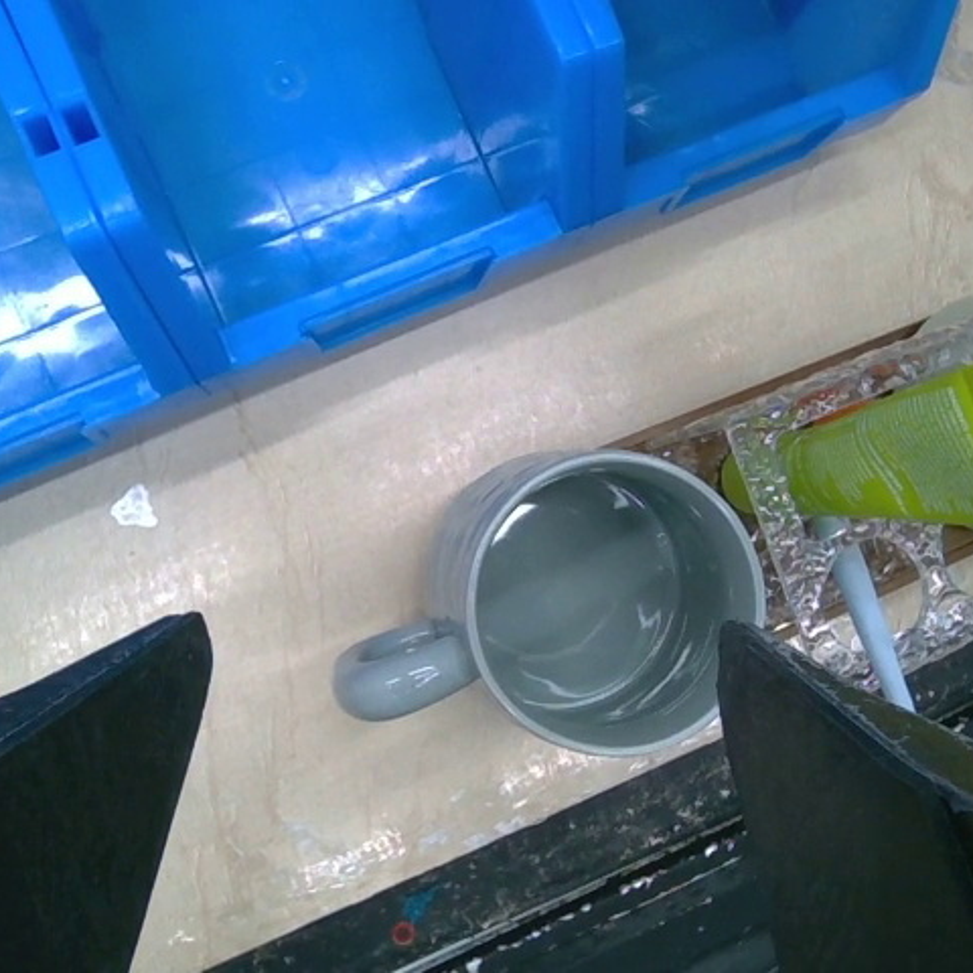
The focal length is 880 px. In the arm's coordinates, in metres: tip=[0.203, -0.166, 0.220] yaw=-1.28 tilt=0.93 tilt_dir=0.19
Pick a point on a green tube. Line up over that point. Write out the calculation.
Green tube: at (907, 461)
Going straight down, the gripper lands at: (409, 594)
Offset right in the image: about 0.127 m
Offset up in the image: about 0.041 m
Image right, in the arm's axes = (cos(yaw), sin(yaw)) = (cos(-1.28), sin(-1.28)) = (0.287, -0.958)
Image up, in the arm's axes = (-sin(yaw), cos(yaw)) = (0.958, 0.287)
Move = offset right * image right + offset up * image up = 0.127 * (0.287, -0.958) + 0.041 * (0.958, 0.287) = (0.076, -0.110) m
Goal = tip + move = (0.203, -0.166) + (0.076, -0.110) = (0.279, -0.276) m
Length of the move = sqrt(0.076^2 + (-0.110)^2) = 0.134 m
Already lined up (within 0.02 m)? 0.134 >= 0.02, so no
